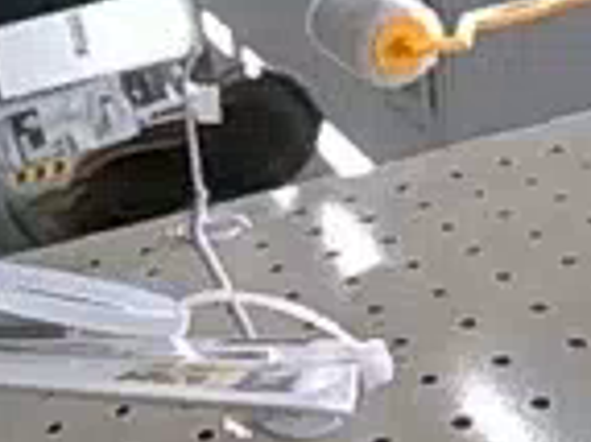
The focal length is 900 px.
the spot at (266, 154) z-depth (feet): 5.2
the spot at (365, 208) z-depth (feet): 1.6
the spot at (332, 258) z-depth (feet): 1.5
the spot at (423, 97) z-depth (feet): 14.2
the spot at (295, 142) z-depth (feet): 5.2
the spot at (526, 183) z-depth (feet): 1.6
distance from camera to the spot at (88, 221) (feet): 5.2
